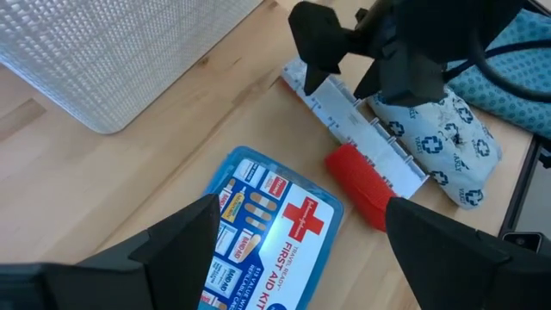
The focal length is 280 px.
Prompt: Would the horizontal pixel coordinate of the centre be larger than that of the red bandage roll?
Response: no

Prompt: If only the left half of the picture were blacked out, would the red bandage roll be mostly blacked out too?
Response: no

